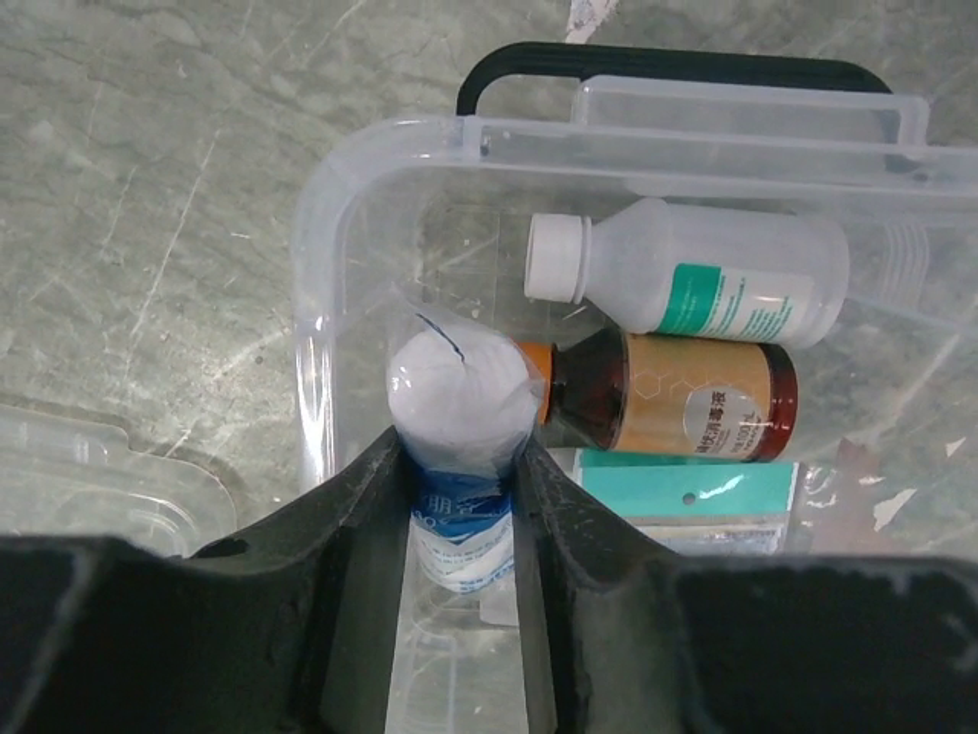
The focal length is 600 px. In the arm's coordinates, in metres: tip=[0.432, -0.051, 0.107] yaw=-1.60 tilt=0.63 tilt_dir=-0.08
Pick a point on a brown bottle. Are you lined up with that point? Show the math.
Brown bottle: pixel (673, 395)
Going straight down, the gripper lands at: (492, 446)
Error right in the picture ≈ 0.061 m
Error up in the picture ≈ -0.002 m
Picture right, in the arm's axes = (cos(yaw), sin(yaw)) = (cos(-1.60), sin(-1.60)) = (-0.029, -1.000)
Picture up, in the arm's axes = (-sin(yaw), cos(yaw)) = (1.000, -0.029)
Move = error right × picture right + error up × picture up = 0.061 × (-0.029, -1.000) + (-0.002) × (1.000, -0.029) = (-0.004, -0.061) m
Goal = tip + move = (0.432, -0.051) + (-0.004, -0.061) = (0.428, -0.112) m
Length of the move = √((-0.004)² + (-0.061)²) = 0.061 m
Lined up (within 0.02 m)? 0.061 ≥ 0.02, so no
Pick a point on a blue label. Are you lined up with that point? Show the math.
Blue label: pixel (463, 502)
Going straight down, the gripper lands at: (492, 446)
Error right in the picture ≈ -0.008 m
Error up in the picture ≈ -0.011 m
Picture right, in the arm's axes = (cos(yaw), sin(yaw)) = (cos(-1.60), sin(-1.60)) = (-0.029, -1.000)
Picture up, in the arm's axes = (-sin(yaw), cos(yaw)) = (1.000, -0.029)
Move = error right × picture right + error up × picture up = -0.008 × (-0.029, -1.000) + (-0.011) × (1.000, -0.029) = (-0.011, 0.008) m
Goal = tip + move = (0.432, -0.051) + (-0.011, 0.008) = (0.421, -0.043) m
Length of the move = √((-0.011)² + 0.008²) = 0.014 m
Lined up (within 0.02 m)? 0.014 < 0.02, so yes
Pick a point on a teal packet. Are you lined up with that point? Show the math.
Teal packet: pixel (689, 493)
Going straight down, the gripper lands at: (492, 446)
Error right in the picture ≈ 0.071 m
Error up in the picture ≈ -0.039 m
Picture right, in the arm's axes = (cos(yaw), sin(yaw)) = (cos(-1.60), sin(-1.60)) = (-0.029, -1.000)
Picture up, in the arm's axes = (-sin(yaw), cos(yaw)) = (1.000, -0.029)
Move = error right × picture right + error up × picture up = 0.071 × (-0.029, -1.000) + (-0.039) × (1.000, -0.029) = (-0.041, -0.070) m
Goal = tip + move = (0.432, -0.051) + (-0.041, -0.070) = (0.391, -0.121) m
Length of the move = √((-0.041)² + (-0.070)²) = 0.081 m
Lined up (within 0.02 m)? 0.081 ≥ 0.02, so no
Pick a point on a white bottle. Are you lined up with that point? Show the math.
White bottle: pixel (703, 274)
Going straight down, the gripper lands at: (492, 446)
Error right in the picture ≈ 0.067 m
Error up in the picture ≈ 0.038 m
Picture right, in the arm's axes = (cos(yaw), sin(yaw)) = (cos(-1.60), sin(-1.60)) = (-0.029, -1.000)
Picture up, in the arm's axes = (-sin(yaw), cos(yaw)) = (1.000, -0.029)
Move = error right × picture right + error up × picture up = 0.067 × (-0.029, -1.000) + 0.038 × (1.000, -0.029) = (0.036, -0.068) m
Goal = tip + move = (0.432, -0.051) + (0.036, -0.068) = (0.468, -0.119) m
Length of the move = √(0.036² + (-0.068)²) = 0.077 m
Lined up (within 0.02 m)? 0.077 ≥ 0.02, so no
